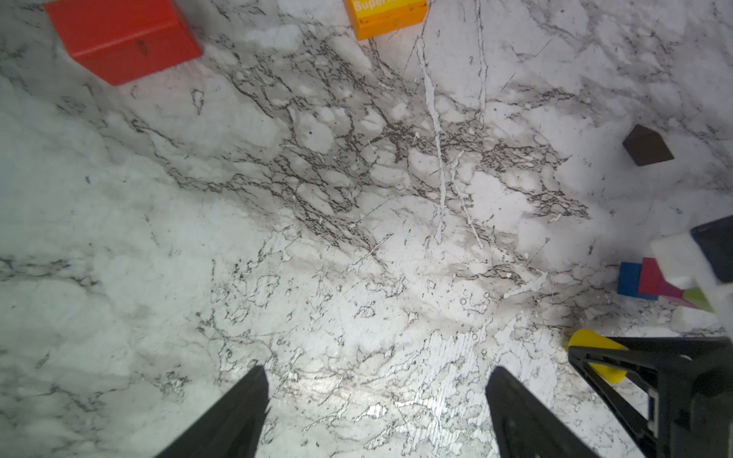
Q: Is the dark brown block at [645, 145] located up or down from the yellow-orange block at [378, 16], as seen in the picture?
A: down
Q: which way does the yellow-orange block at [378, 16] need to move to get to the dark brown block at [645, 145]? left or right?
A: right
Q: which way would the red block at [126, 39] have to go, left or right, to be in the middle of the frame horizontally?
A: right
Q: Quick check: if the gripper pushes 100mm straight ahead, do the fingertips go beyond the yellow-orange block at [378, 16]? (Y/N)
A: N
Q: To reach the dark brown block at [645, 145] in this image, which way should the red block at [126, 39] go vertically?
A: down
